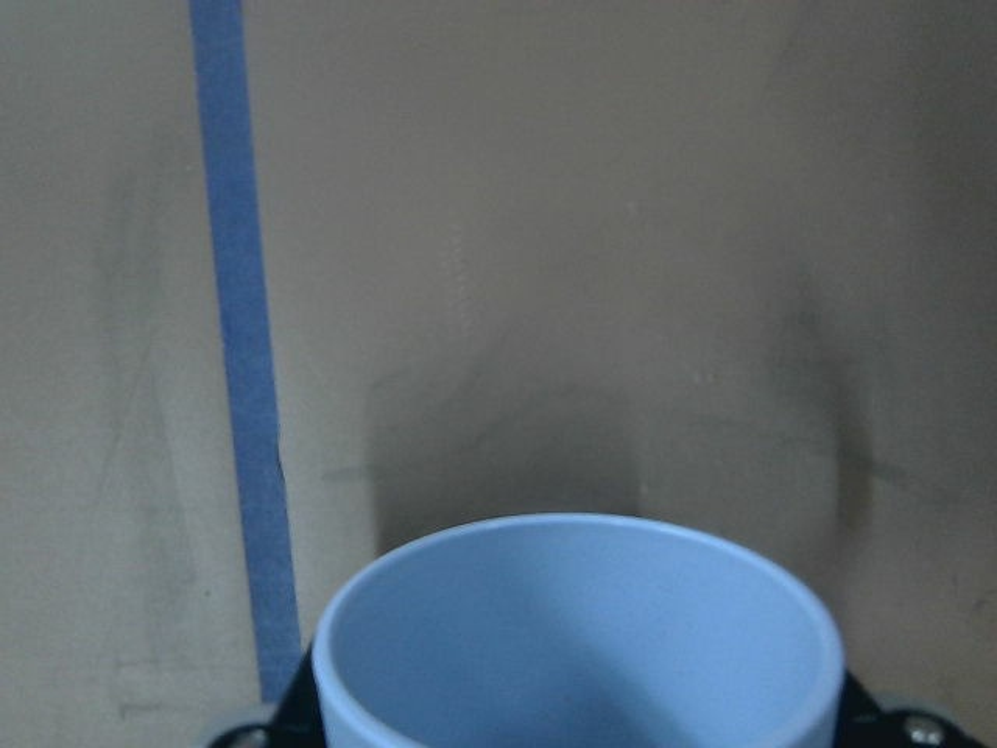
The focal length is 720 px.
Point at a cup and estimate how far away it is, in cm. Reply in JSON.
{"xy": [531, 630], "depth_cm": 14.0}
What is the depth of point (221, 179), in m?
0.146
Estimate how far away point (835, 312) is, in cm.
14.8
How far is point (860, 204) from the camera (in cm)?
14.5
